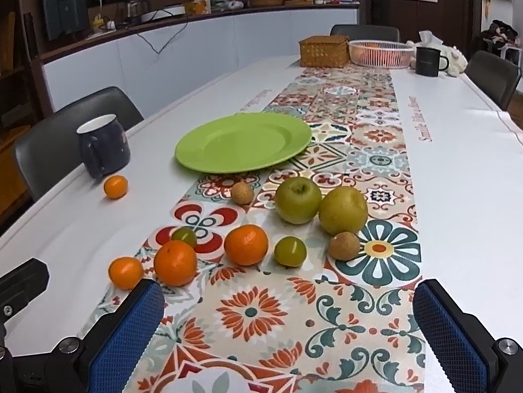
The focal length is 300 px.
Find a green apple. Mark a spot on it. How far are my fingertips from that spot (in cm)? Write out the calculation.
Where the fingertips would meet: at (291, 274), depth ≈ 12.9 cm
Green apple: at (299, 196), depth ≈ 29.8 cm
Forward = object depth - fingertip depth = 29.8 - 12.9 = 16.9 cm
Right of the fingertips ≈ 0.9 cm
Down from the fingertips ≈ -3.0 cm
Straight-line distance = √(forward² + right² + down²) = √(16.9² + 0.9² + (-3.0)²) = 17.2 cm
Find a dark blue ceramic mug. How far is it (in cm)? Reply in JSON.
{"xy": [105, 152], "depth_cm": 42.8}
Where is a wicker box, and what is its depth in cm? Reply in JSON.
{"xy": [318, 50], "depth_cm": 97.4}
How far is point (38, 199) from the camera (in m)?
0.423
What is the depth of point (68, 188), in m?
0.429
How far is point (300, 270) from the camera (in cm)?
26.9
